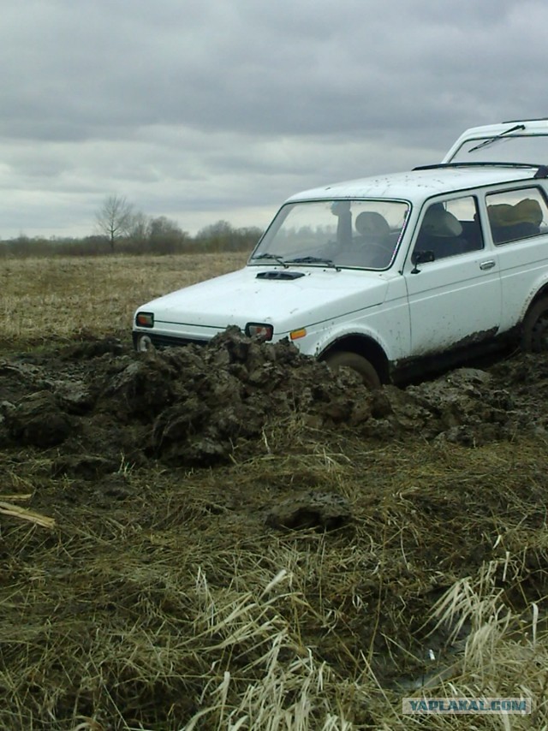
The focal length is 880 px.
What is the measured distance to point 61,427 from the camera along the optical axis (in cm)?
523

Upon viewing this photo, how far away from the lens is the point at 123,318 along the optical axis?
12.9 meters

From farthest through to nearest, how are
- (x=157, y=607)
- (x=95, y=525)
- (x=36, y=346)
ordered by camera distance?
1. (x=36, y=346)
2. (x=95, y=525)
3. (x=157, y=607)

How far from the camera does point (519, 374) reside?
7.47m

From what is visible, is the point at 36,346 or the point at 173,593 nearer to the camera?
the point at 173,593

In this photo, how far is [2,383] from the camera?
640 centimetres

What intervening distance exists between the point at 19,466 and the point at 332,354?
2643 mm

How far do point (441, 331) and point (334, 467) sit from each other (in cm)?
295

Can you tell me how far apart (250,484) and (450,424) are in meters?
1.74

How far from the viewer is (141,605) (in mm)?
3494

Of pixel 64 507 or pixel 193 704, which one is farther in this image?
pixel 64 507

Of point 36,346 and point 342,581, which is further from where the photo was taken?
point 36,346

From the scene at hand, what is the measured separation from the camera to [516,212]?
8.41 m

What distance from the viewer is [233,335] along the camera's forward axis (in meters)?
6.19

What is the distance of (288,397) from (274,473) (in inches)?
37.3

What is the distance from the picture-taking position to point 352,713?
3008 millimetres

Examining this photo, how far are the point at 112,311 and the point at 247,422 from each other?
8.90m

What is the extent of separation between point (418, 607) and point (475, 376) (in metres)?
3.57

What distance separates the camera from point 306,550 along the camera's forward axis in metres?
4.01

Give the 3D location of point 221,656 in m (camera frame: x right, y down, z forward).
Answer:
(-0.19, 1.07, 3.24)

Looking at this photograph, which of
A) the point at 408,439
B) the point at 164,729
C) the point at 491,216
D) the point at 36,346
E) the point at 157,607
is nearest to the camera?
the point at 164,729

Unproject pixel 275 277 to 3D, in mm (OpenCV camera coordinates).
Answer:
(11, -741, 7422)

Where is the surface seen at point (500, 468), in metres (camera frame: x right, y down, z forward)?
(1.29, 0.59, 5.01)
